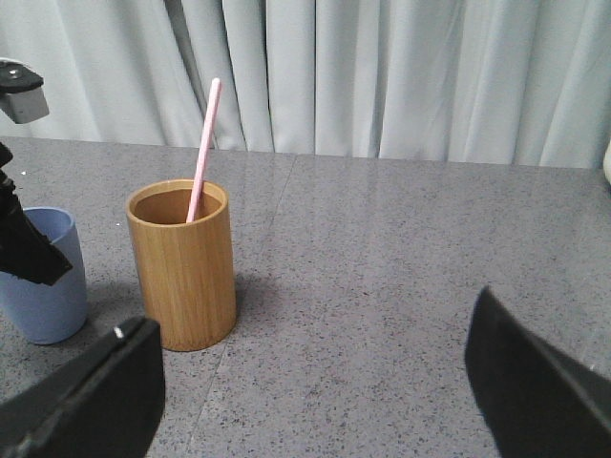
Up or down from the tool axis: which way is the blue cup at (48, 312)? down
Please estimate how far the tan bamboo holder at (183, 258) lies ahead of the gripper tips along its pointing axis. 9.2 inches
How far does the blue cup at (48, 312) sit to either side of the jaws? 8.6 inches left
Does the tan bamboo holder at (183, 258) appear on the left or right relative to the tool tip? left
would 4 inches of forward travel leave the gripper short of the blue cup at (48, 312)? yes
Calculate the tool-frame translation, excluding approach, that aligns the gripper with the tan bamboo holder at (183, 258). 3.8 inches left, 3.4 inches down
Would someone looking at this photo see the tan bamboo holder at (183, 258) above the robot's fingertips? yes
